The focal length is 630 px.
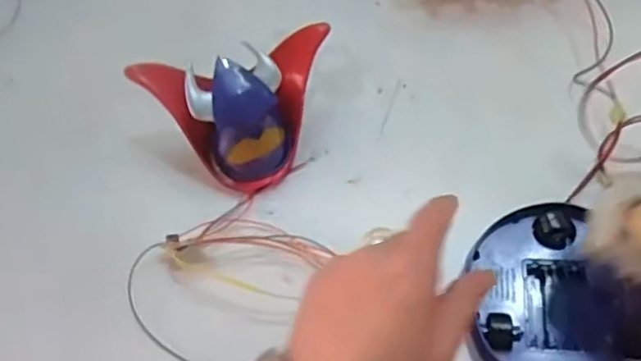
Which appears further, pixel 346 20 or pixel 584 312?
pixel 346 20

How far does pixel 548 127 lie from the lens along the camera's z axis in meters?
0.443

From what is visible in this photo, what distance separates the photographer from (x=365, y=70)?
18.70 inches

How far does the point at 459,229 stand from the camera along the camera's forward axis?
40.8cm

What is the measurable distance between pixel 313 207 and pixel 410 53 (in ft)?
0.491

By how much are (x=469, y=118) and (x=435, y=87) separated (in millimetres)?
35

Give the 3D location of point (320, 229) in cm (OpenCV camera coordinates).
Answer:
(0.0, 3.2, 41.3)

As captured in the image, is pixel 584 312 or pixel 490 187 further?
pixel 490 187

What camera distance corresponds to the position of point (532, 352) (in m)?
0.354

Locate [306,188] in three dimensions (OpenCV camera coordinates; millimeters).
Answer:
(-9, 5, 429)

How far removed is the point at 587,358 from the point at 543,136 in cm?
15.8

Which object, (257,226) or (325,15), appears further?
(325,15)

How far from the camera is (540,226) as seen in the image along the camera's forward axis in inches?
15.00

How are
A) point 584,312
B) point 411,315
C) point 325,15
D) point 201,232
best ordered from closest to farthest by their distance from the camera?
point 411,315 → point 584,312 → point 201,232 → point 325,15

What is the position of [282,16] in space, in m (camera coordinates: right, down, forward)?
(-0.031, -0.131, 0.506)

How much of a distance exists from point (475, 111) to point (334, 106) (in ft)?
0.335

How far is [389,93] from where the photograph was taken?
46.6cm

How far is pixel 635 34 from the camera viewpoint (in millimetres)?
514

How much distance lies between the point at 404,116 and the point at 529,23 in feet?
0.447

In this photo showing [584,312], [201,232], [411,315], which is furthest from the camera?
[201,232]

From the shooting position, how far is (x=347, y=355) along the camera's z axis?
0.891 ft

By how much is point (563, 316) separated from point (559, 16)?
9.95 inches

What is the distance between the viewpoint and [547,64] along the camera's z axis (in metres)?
0.470
